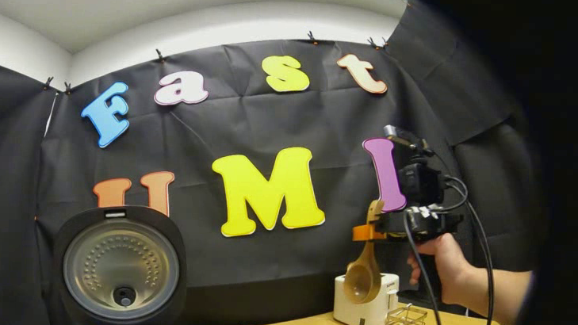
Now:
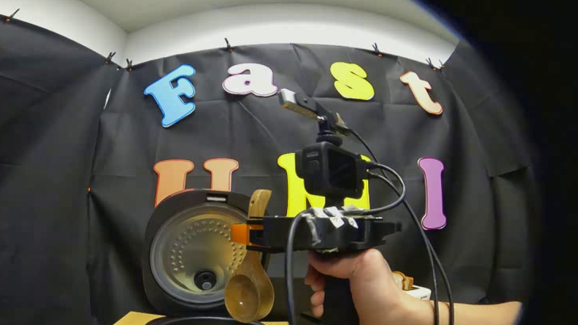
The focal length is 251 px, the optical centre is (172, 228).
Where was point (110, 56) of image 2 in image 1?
[48, 81]
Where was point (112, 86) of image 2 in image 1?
[51, 111]
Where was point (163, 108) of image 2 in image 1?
[99, 129]
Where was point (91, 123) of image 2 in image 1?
[32, 151]
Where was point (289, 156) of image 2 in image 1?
[223, 160]
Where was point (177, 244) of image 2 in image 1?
[89, 263]
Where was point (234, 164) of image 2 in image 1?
[170, 176]
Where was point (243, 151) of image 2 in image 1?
[177, 161]
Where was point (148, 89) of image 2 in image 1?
[85, 111]
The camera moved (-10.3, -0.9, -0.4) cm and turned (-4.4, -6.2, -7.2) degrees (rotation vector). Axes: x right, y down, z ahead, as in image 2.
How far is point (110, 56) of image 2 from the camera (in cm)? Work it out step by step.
Same point in image 1: (48, 81)
Lens distortion: too large to triangulate
Depth by eye ≈ 98.1 cm
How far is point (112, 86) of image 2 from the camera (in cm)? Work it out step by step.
Same point in image 1: (51, 111)
Lens distortion: too large to triangulate
Depth by eye ≈ 103.3 cm
